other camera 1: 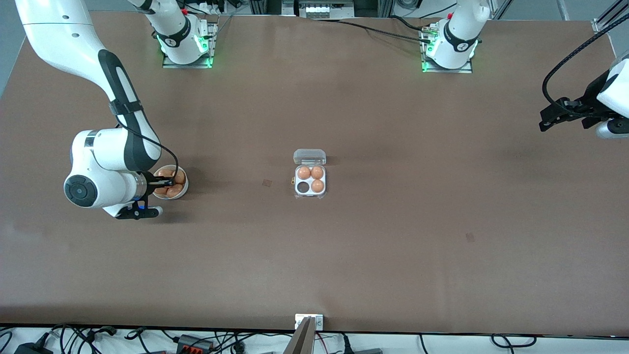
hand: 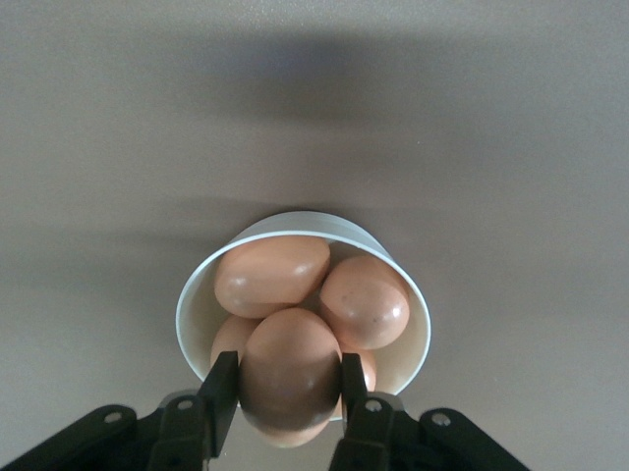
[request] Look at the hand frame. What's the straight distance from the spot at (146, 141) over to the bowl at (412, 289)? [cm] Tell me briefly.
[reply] Straight line: 14.1 cm.
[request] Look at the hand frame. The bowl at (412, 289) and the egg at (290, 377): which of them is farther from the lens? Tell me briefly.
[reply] The bowl lies farther out.
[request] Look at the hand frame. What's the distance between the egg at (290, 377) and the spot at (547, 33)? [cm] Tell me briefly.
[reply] About 17.0 cm.
